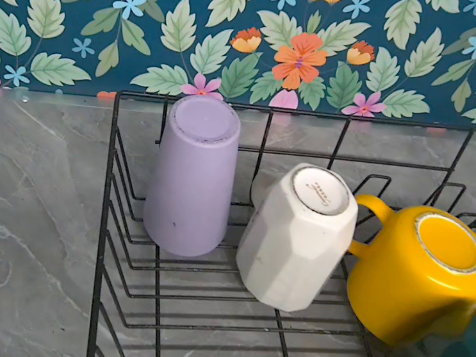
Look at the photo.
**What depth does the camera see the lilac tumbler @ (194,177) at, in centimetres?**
about 35.6 centimetres

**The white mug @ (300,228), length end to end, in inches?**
about 5.0 inches

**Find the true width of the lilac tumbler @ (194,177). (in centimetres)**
about 6.7 centimetres

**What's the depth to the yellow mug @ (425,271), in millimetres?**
about 323 millimetres

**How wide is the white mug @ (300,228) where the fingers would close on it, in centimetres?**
about 8.2 centimetres

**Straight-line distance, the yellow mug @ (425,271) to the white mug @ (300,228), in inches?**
about 3.8 inches

